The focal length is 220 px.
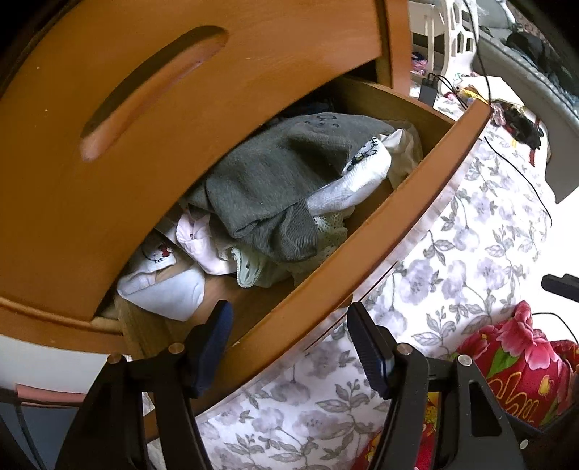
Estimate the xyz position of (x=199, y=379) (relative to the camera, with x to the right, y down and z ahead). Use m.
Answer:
(-0.033, 0.049, 0.067)

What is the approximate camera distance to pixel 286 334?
0.301ft

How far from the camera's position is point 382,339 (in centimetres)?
8.1

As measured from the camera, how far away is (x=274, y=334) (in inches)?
3.65

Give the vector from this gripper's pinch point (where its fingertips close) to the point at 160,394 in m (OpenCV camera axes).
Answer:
(-0.043, 0.015, -0.077)

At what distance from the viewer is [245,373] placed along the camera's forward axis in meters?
0.089

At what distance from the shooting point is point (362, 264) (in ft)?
0.303

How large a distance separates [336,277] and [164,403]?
0.084 m

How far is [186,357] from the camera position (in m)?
0.074

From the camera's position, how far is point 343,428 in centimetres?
17.4

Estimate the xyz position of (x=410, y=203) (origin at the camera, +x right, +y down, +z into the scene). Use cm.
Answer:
(5.7, -2.1, 9.2)

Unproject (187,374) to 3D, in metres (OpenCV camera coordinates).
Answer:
(-0.038, 0.047, 0.067)

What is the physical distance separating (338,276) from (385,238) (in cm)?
2.7

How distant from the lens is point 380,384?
0.220 feet

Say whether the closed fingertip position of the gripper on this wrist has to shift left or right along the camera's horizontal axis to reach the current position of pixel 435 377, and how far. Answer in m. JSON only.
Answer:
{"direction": "right", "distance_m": 0.056}

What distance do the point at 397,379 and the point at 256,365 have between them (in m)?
0.060

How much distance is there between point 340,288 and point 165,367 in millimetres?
79

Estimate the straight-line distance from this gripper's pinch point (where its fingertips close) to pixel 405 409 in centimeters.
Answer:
9.3

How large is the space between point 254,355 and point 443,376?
3.20 inches

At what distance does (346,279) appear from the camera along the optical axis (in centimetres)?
9.3

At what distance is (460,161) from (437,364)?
10.6cm
